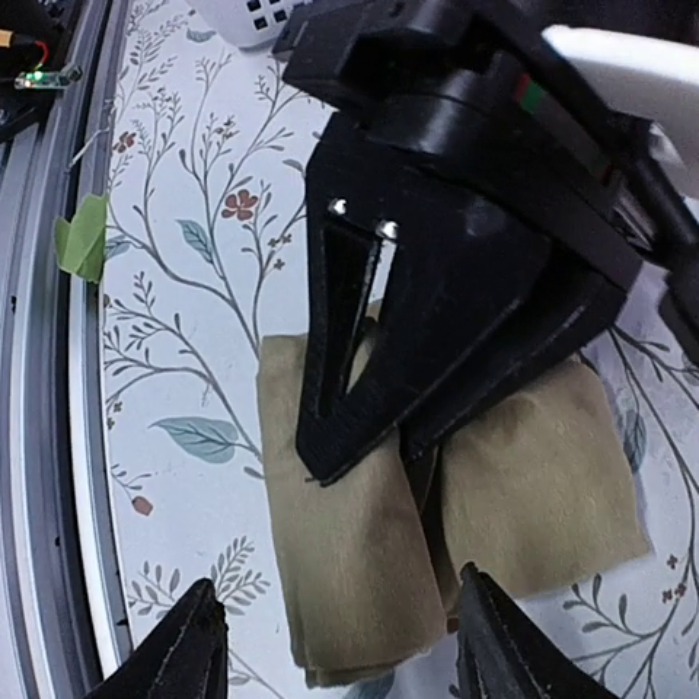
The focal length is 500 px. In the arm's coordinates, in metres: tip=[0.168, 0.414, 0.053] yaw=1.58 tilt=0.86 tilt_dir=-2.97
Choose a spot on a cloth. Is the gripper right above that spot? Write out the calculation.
Cloth: at (372, 557)
Going straight down, the gripper lands at: (348, 596)
Error right in the picture ~ 0.005 m
Error up in the picture ~ 0.009 m
Picture right, in the arm's axes = (cos(yaw), sin(yaw)) = (cos(1.58), sin(1.58)) = (-0.009, 1.000)
Picture up, in the arm's axes = (-sin(yaw), cos(yaw)) = (-1.000, -0.009)
Move = error right * picture right + error up * picture up = 0.005 * (-0.009, 1.000) + 0.009 * (-1.000, -0.009) = (-0.009, 0.005) m
Goal = tip + move = (0.168, 0.414) + (-0.009, 0.005) = (0.159, 0.419) m
Length of the move = sqrt((-0.009)**2 + 0.005**2) = 0.010 m
Lined up (within 0.02 m)? 0.010 < 0.02, so yes
